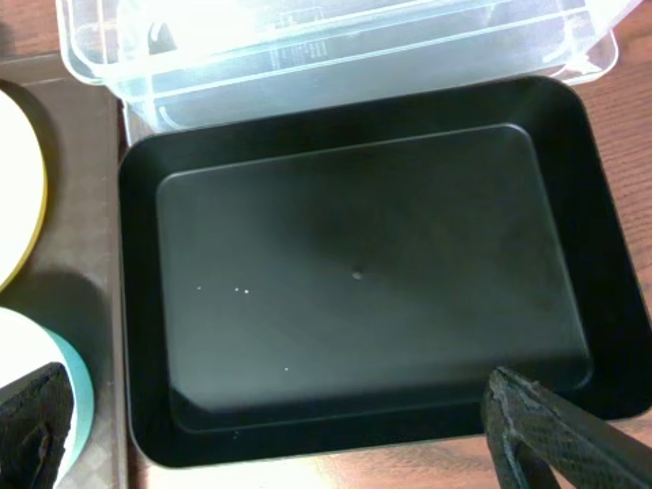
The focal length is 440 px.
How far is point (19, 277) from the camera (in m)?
0.294
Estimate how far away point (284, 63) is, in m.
0.223
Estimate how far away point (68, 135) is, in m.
0.313
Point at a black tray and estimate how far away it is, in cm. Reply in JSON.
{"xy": [374, 246], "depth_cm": 27.8}
